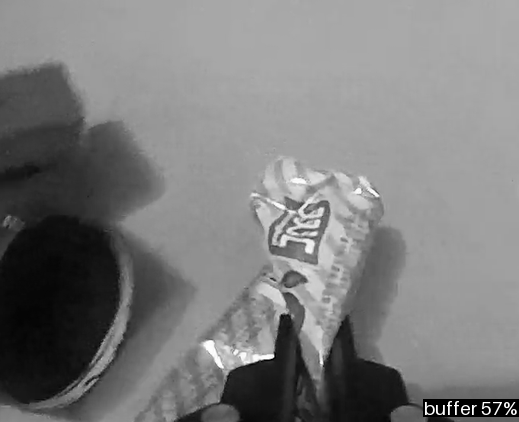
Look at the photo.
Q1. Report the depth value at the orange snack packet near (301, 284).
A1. 11.5 centimetres

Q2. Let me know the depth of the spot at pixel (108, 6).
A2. 28.6 centimetres

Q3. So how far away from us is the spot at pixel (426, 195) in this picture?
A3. 17.0 centimetres

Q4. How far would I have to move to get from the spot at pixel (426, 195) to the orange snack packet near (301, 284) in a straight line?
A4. 8.1 centimetres

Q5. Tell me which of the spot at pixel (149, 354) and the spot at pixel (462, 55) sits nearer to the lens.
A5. the spot at pixel (149, 354)

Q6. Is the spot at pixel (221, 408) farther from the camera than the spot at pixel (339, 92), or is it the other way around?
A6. the spot at pixel (339, 92)

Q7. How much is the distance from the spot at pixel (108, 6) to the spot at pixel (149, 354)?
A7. 24.4 centimetres

